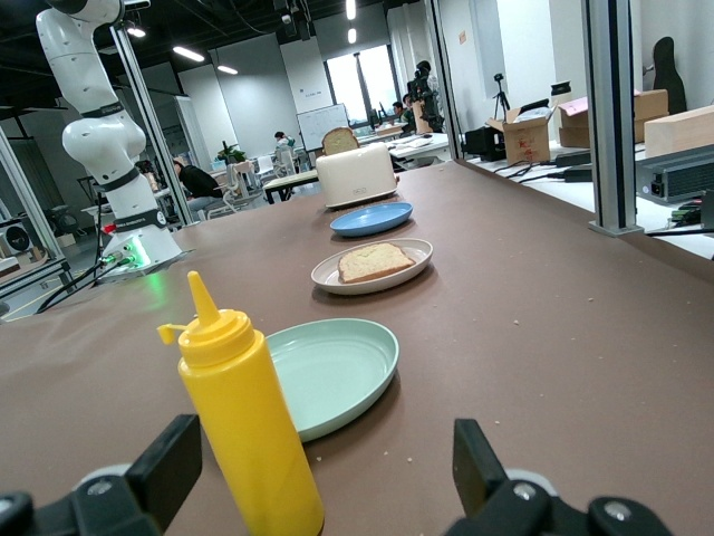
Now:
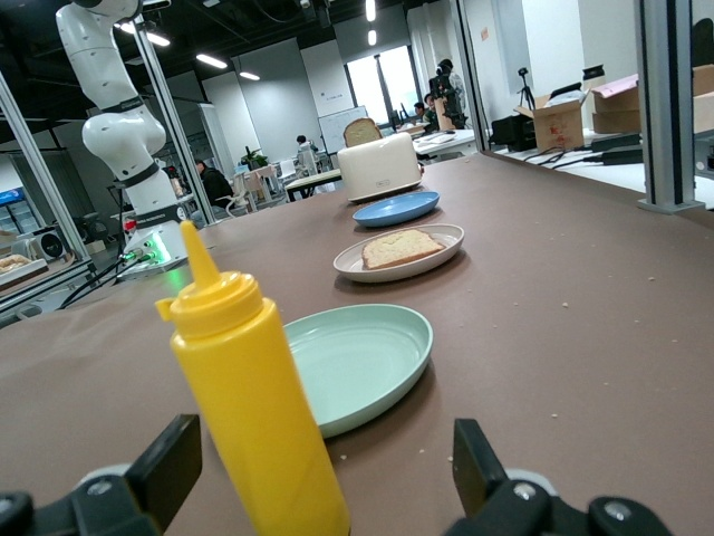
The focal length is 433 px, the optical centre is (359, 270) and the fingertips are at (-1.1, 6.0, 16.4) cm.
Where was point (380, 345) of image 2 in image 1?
[353, 357]
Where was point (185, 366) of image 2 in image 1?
[191, 390]
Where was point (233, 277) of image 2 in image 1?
[230, 315]
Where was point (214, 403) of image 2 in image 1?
[214, 420]
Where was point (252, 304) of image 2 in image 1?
[246, 338]
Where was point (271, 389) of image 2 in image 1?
[261, 407]
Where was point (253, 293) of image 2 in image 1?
[247, 329]
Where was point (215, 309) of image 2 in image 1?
[217, 345]
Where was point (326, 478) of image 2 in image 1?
[304, 477]
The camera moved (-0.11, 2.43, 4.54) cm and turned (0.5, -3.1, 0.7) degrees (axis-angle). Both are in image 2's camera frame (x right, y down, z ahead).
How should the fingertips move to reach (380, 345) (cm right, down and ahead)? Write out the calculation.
In image 1: (353, 357)
Lens distortion: small
With the camera's turn undone = (353, 357) rotated by (-0.5, 3.1, -0.7) degrees = (378, 361)
Shift in y = 361 − 345 = 16 px
Pixels from centre = 361 − 270 = 91 px
Depth = (focal length × move down − pixels from centre × move ahead) ÷ shift = (433 × 2.43 − 91 × 4.54) ÷ 16 = (1052.19 − 413.14) ÷ 16 = 639.05 ÷ 16 = 39.9 cm
Right of the camera = (x − centre x) × depth ÷ focal length = (380 − 359) × 39.9 ÷ 433 = 1.9 cm
Down from the camera = (y − centre y) × depth ÷ focal length = (345 − 270) × 39.9 ÷ 433 = 6.9 cm
From the fingertips = (right, down, depth) − fingertips = (1.9, 6.9, 39.9) − (-1.1, 6.0, 16.4) = (3.0, 0.9, 23.5) cm
Would closing now pinch that exact spot? no
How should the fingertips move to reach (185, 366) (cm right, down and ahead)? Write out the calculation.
In image 1: (191, 390)
Lens distortion: small
With the camera's turn undone = (191, 390) rotated by (-0.5, 3.1, -0.7) degrees = (219, 394)
Shift in x = 219 − 185 = 34 px
Pixels from centre = 219 − 359 = -140 px
Depth = (focal length × move right − pixels from centre × move ahead) ÷ shift = (433 × (-0.11) − (-140) × 4.54) ÷ 34 = (-47.63 − (-635.6)) ÷ 34 = 587.97 ÷ 34 = 17.3 cm
Right of the camera = (x − centre x) × depth ÷ focal length = (185 − 359) × 17.3 ÷ 433 = -7.0 cm
Down from the camera = (y − centre y) × depth ÷ focal length = (366 − 270) × 17.3 ÷ 433 = 3.8 cm
From the fingertips = (right, down, depth) − fingertips = (-7.0, 3.8, 17.3) − (-1.1, 6.0, 16.4) = (-5.9, -2.2, 0.9) cm
Would closing now pinch that exact spot? no
